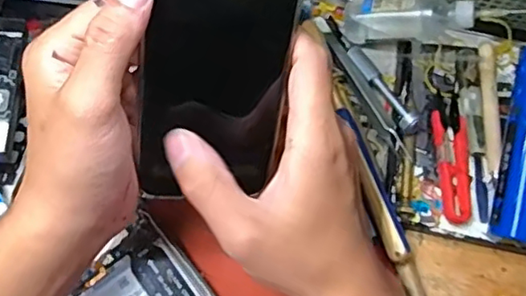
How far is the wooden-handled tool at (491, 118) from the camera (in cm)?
44.5
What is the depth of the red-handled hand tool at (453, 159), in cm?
43.4
